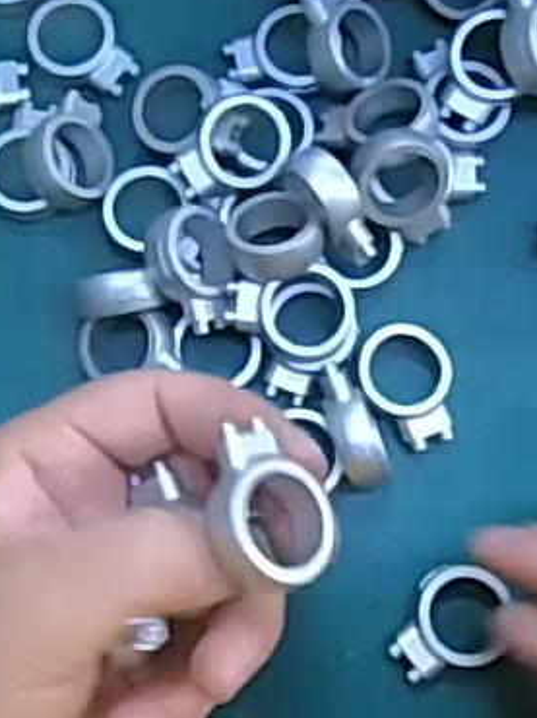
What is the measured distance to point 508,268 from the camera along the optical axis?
1.103 feet

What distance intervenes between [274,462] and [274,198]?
0.101 meters

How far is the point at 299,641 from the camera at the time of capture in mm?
317

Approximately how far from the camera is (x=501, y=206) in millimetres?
337

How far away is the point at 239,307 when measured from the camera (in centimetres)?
31.0

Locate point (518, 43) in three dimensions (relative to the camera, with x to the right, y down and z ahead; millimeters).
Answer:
(67, -85, 312)

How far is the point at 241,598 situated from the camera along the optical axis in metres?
0.242

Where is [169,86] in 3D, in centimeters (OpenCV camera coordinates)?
(-2.9, -7.9, 33.0)

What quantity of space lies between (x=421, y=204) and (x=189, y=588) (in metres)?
0.138

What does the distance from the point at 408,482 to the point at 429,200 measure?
3.06 inches

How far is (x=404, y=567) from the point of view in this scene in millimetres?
321

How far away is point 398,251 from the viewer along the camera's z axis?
32.7cm

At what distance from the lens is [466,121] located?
330 mm

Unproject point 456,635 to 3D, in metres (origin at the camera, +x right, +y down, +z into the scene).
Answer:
(0.049, 0.072, 0.311)

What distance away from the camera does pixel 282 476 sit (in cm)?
23.8

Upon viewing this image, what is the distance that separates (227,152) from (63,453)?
11.5 cm

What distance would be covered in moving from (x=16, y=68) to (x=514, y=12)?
14.1 cm

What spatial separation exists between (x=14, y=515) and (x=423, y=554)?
129mm
